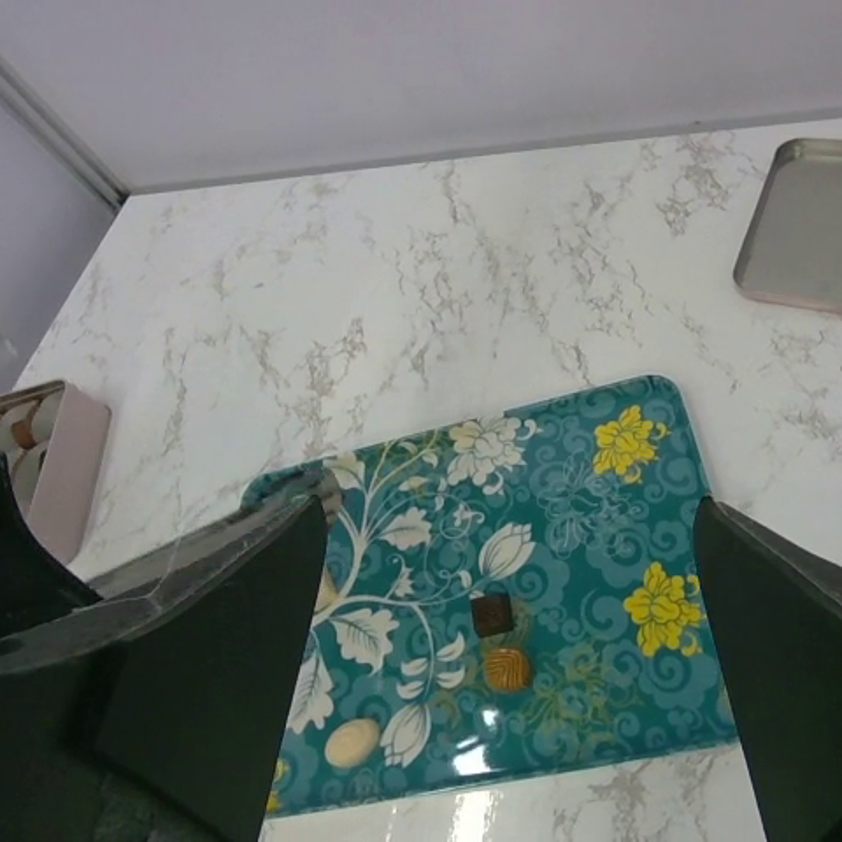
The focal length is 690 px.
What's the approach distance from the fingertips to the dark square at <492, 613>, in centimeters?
12.6
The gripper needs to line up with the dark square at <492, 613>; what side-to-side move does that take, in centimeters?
left: 1.3
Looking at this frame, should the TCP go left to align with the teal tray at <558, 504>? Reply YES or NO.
NO
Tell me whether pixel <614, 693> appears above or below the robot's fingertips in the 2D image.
below
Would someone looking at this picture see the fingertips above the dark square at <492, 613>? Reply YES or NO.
YES
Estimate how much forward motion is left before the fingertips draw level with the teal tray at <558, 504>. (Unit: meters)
0.205
